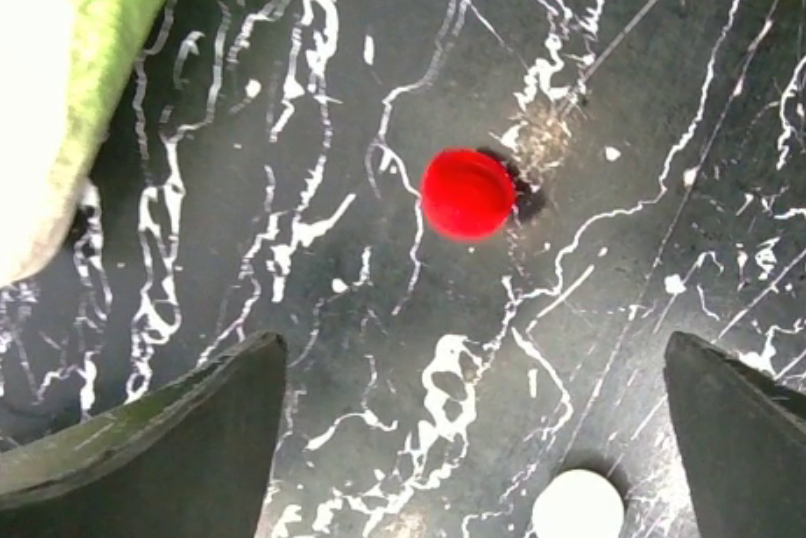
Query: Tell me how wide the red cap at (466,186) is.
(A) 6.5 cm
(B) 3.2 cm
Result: (B) 3.2 cm
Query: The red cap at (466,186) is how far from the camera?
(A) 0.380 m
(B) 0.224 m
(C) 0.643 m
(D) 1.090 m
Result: (B) 0.224 m
